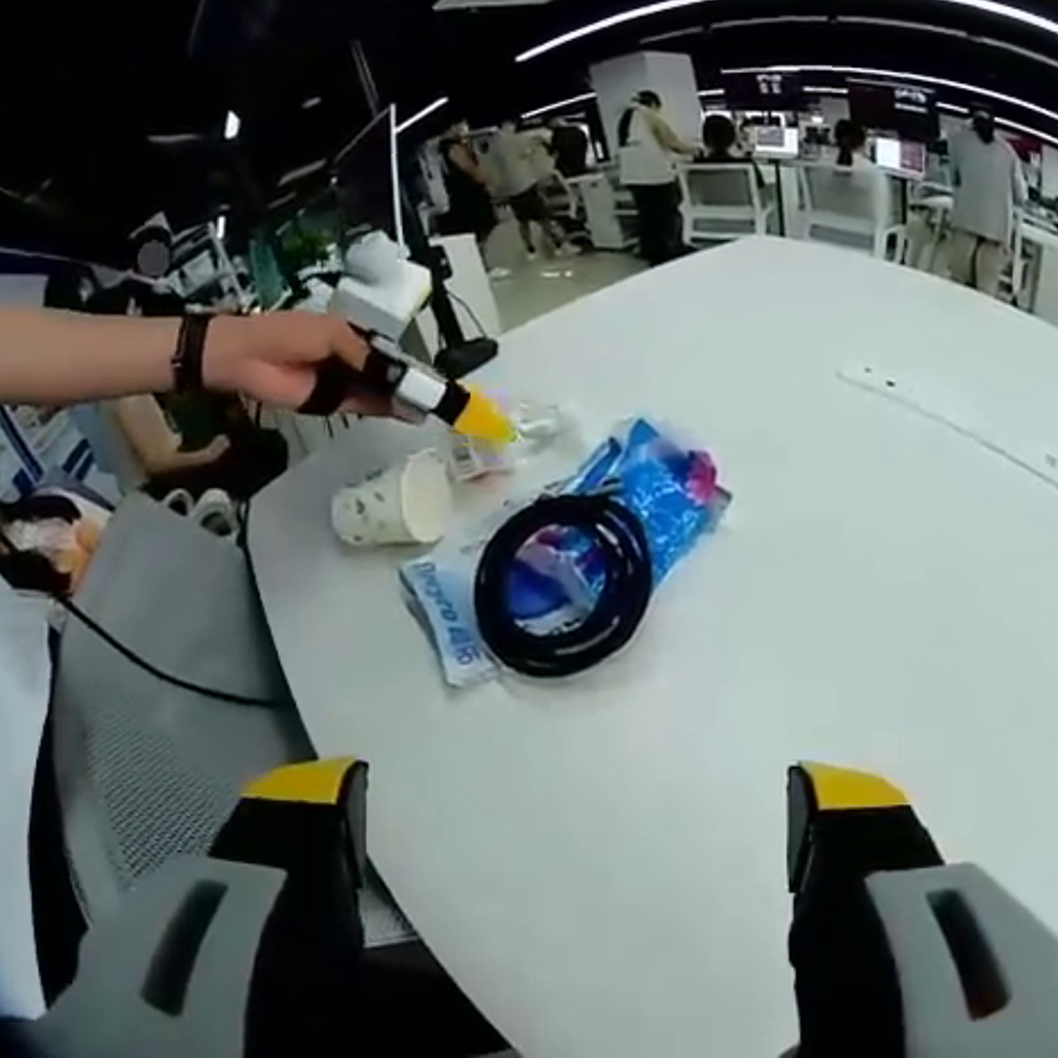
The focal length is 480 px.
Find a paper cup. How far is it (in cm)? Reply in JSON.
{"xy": [399, 505], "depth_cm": 33.5}
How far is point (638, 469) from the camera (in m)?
0.326
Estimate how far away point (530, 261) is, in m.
3.954
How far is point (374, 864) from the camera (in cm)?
20.7
